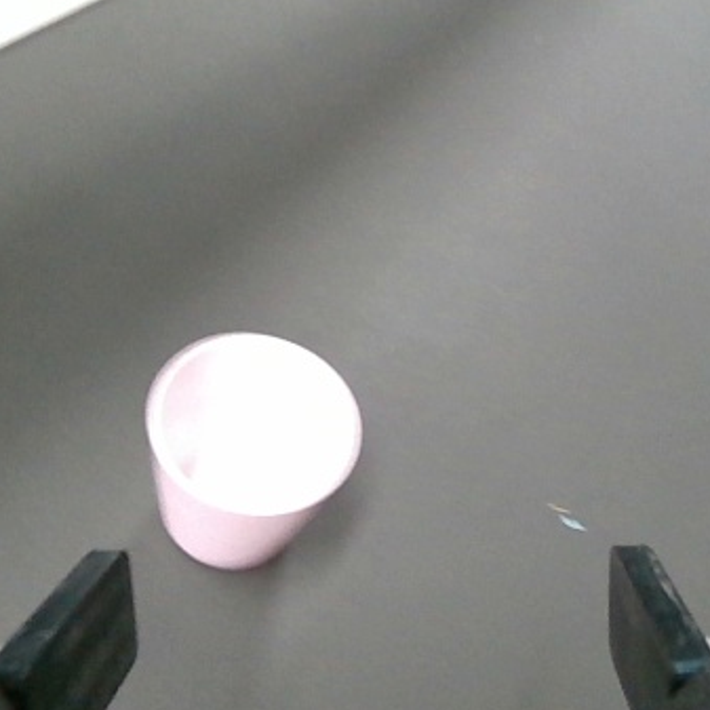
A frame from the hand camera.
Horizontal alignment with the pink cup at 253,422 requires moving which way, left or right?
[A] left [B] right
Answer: A
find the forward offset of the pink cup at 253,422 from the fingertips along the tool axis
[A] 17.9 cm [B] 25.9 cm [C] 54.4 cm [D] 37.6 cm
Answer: A
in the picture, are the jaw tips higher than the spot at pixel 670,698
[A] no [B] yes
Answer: B
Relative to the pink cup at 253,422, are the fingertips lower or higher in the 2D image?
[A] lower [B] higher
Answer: A
